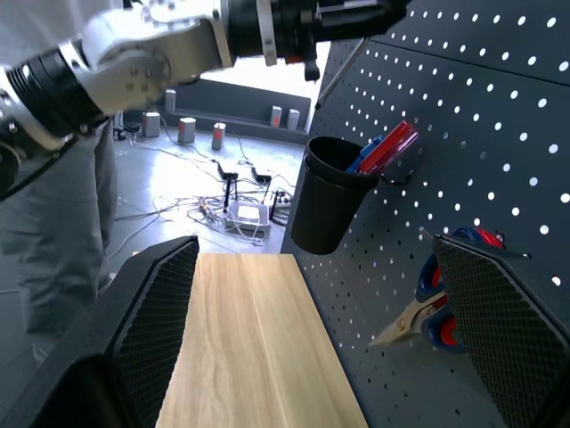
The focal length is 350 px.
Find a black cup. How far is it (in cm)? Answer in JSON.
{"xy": [331, 195], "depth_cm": 34.1}
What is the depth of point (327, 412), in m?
0.41
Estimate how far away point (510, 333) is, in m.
0.07
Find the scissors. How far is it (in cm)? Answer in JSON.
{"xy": [428, 316], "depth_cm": 25.9}
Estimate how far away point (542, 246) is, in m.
0.22
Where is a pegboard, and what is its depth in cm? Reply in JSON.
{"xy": [487, 111], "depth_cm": 26.1}
